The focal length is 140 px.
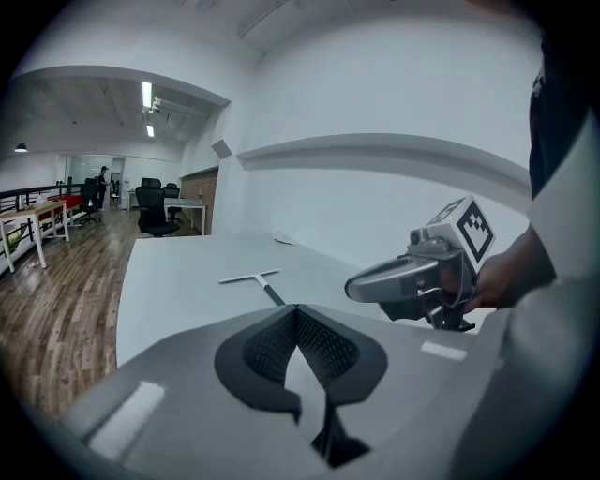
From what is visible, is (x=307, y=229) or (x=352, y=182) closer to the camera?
(x=352, y=182)

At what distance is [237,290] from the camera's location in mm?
424

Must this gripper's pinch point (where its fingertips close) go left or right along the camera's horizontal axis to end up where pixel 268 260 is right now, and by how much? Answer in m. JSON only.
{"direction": "left", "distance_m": 0.152}

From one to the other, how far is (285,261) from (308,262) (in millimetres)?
132

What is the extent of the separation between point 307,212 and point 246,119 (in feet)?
4.456

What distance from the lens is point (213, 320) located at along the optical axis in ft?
0.939

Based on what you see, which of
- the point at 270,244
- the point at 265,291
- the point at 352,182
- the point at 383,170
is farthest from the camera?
the point at 270,244

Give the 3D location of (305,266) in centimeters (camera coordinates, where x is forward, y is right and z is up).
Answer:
(70.6, 4.1, -15.3)

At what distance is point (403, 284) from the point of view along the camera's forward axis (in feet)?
0.396

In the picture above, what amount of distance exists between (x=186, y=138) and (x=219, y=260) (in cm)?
635.4

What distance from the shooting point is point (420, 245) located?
0.482 ft

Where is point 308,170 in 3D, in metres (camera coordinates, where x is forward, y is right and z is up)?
(1.031, 0.092, 0.515)

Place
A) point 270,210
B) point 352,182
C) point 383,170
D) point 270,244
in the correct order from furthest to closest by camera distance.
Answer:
point 270,210, point 270,244, point 352,182, point 383,170

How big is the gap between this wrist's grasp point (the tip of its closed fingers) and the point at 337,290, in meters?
0.479

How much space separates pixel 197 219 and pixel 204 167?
4.402ft

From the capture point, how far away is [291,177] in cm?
114.2

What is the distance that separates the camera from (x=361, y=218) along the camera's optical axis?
2.704ft

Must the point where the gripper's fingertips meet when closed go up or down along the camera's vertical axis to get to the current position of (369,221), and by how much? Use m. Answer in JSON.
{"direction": "up", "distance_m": 0.143}

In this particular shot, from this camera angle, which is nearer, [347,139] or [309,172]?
[347,139]

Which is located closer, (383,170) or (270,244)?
(383,170)

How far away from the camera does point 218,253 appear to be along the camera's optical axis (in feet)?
2.138

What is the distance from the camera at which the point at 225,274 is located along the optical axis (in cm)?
49.3

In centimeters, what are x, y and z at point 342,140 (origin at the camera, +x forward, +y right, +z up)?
(74.9, 28.0, 59.4)

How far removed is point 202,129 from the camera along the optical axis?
104.14 inches

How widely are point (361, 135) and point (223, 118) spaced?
163.2cm

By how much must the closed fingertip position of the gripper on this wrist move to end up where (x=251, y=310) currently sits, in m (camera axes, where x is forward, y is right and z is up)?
(0.241, -0.132, -0.150)

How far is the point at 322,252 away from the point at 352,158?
676mm
